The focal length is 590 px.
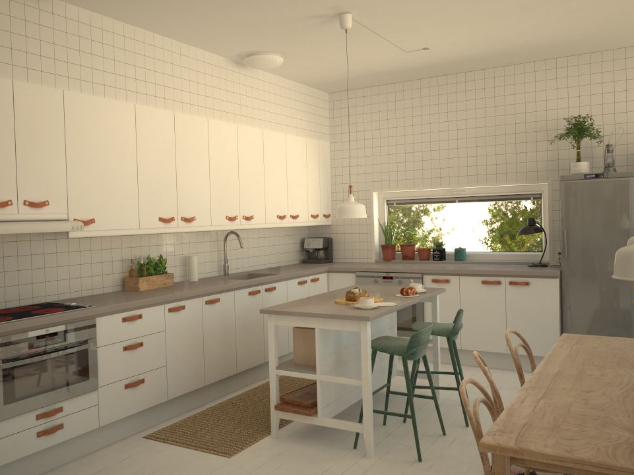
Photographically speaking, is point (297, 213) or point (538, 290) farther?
point (297, 213)

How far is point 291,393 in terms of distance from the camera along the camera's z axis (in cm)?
398

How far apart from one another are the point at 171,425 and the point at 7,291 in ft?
4.73

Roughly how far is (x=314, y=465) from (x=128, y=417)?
1369 millimetres

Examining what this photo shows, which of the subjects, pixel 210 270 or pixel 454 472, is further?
pixel 210 270

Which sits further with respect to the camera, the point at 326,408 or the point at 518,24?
the point at 518,24

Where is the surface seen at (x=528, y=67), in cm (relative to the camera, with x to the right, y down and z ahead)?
(205, -165, 567)

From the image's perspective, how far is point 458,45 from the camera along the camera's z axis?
5012 mm

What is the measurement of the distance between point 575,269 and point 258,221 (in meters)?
2.85

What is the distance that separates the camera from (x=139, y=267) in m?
4.51

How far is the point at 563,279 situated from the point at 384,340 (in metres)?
2.19

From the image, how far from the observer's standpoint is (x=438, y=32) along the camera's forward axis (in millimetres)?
4648

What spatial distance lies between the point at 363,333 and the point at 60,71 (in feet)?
8.32

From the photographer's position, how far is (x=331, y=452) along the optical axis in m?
3.63

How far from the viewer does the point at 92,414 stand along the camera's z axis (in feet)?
12.0

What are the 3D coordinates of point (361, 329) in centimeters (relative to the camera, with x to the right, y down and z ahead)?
(26, 55, 351)

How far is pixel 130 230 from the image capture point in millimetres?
4212

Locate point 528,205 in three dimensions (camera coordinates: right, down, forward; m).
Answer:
(2.12, -0.33, 5.90)

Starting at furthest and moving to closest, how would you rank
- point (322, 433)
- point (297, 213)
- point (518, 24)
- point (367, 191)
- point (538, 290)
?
point (367, 191), point (297, 213), point (538, 290), point (518, 24), point (322, 433)

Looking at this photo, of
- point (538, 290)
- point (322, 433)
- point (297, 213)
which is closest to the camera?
point (322, 433)

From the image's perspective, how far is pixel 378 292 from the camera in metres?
4.53

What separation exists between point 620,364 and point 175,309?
2.88 meters

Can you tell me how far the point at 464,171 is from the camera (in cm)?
603
